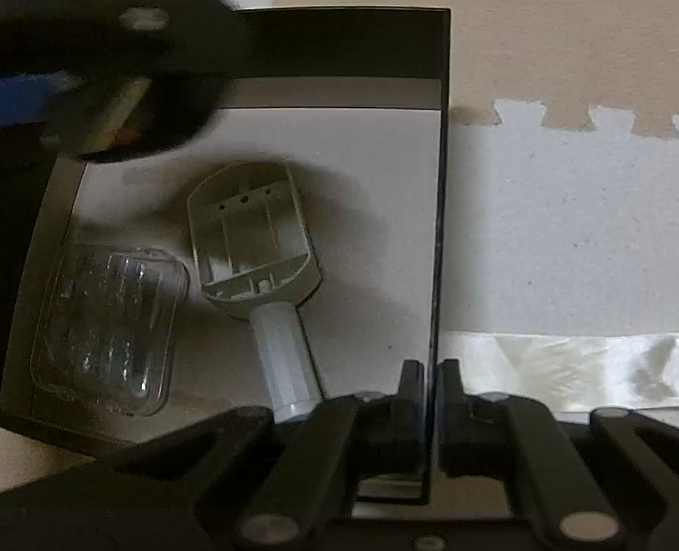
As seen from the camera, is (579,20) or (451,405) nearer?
(451,405)

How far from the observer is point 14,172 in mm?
222

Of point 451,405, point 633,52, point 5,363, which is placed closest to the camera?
point 451,405

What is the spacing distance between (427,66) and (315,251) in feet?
0.308

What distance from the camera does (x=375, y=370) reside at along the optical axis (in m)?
0.218

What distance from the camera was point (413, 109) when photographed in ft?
0.828

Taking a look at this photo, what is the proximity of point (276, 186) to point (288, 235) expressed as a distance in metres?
0.023

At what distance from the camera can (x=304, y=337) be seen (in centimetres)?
21.6

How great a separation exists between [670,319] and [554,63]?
0.146 meters

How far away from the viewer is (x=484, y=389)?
0.209 m

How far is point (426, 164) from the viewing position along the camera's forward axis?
0.799 feet

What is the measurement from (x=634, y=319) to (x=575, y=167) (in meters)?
0.077

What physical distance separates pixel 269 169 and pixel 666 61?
22.3 cm

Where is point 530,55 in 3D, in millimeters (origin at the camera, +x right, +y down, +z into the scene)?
(98, -117, 258)

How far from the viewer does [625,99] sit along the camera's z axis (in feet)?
0.794

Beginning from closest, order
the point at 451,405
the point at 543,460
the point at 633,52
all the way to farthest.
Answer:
the point at 543,460
the point at 451,405
the point at 633,52

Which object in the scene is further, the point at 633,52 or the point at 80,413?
the point at 633,52

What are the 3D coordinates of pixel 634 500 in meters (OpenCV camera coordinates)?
(0.038, 0.031, 0.060)

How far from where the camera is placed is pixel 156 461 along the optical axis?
0.236ft

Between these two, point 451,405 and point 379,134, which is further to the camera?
point 379,134

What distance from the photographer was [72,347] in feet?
0.748

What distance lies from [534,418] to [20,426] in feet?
0.729

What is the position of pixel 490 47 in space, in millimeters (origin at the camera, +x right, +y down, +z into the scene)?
(78, -121, 263)
